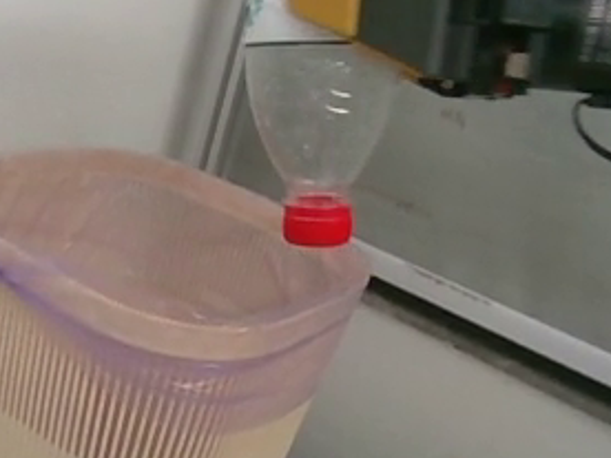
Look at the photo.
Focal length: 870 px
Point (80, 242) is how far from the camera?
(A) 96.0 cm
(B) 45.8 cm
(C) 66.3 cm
(C)
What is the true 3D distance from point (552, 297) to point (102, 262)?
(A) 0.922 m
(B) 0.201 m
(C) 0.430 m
(C)
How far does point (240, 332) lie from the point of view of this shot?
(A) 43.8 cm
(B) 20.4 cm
(A)
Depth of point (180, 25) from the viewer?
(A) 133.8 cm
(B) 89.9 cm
(B)
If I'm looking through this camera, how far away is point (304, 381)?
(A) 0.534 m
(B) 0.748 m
(A)
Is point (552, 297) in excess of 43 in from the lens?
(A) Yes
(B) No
(B)
